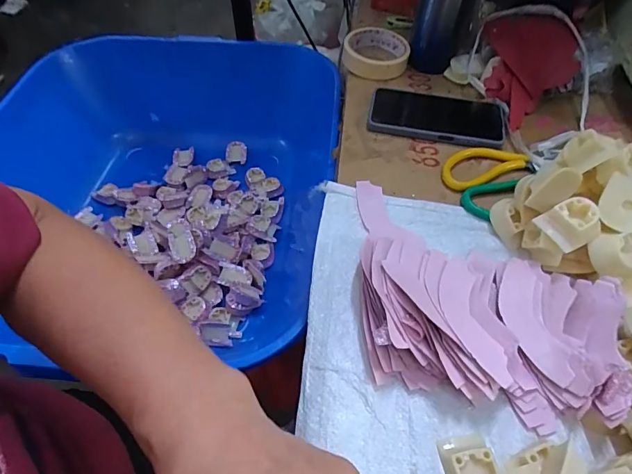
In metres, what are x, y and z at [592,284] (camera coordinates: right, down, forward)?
(0.236, 0.041, 0.362)

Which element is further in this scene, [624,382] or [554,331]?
[554,331]

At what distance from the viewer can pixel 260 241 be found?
2.256 feet

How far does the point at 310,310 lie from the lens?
37.8 centimetres

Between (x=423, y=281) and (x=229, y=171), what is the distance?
530mm

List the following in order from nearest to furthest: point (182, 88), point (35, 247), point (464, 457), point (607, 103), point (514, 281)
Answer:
point (35, 247) → point (464, 457) → point (514, 281) → point (607, 103) → point (182, 88)

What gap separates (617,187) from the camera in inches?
14.58

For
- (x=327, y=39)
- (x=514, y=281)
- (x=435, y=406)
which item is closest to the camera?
(x=435, y=406)

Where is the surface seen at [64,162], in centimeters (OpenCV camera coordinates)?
(-51.1, -15.0, 86.1)

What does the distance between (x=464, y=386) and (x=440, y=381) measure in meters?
0.026

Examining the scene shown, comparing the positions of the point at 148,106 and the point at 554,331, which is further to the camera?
the point at 148,106

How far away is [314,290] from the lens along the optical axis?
39.2cm

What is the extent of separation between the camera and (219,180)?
77.0 centimetres

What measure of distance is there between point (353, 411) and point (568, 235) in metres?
0.235

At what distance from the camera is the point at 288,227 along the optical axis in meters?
0.716

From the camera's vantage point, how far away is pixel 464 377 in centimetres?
31.5

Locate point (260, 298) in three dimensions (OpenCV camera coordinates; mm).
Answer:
(-81, 89, 613)

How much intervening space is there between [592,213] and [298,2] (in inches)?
47.24

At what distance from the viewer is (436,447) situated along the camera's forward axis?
31.3 cm

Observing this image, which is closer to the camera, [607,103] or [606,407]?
[606,407]

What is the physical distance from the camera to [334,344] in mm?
358

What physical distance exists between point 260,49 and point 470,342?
0.614 metres

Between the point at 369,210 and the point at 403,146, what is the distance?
0.111 m
